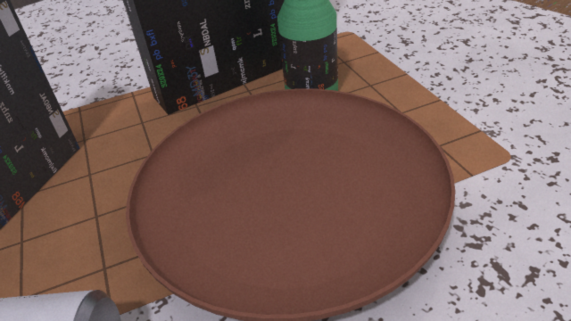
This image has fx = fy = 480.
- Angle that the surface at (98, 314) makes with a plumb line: 0 deg
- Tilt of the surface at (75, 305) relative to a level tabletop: 14 deg
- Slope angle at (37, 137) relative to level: 90 deg
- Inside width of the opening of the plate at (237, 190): 20.9 cm
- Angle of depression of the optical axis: 40 deg
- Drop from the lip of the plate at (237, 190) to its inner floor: 1.9 cm
